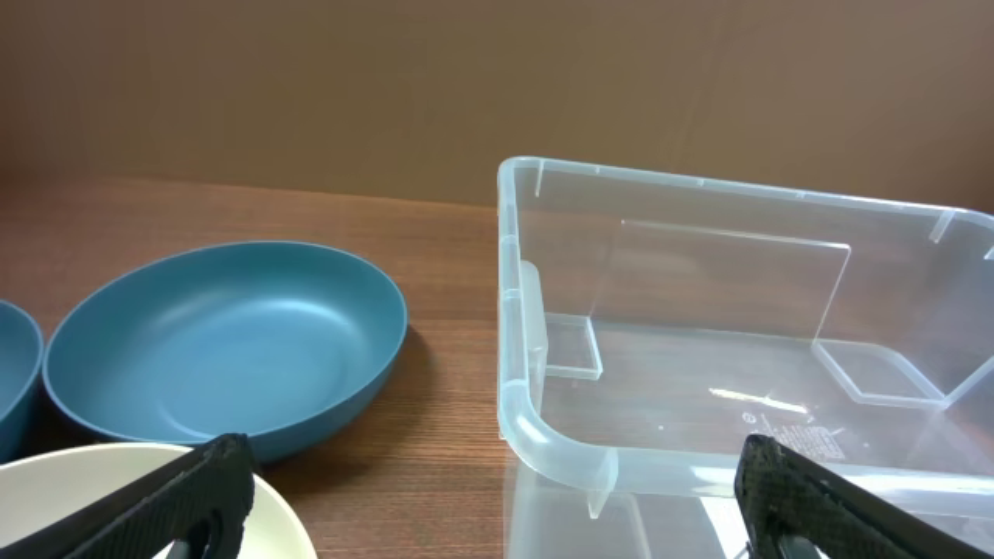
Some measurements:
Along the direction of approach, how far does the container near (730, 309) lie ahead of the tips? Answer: 0.303 m.
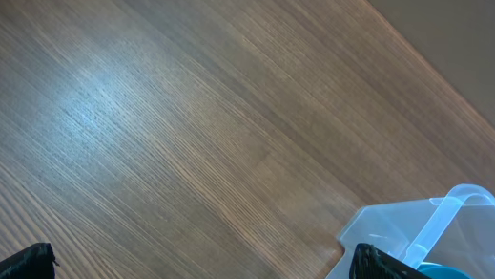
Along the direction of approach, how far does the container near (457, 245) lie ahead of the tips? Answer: 0.182 m.
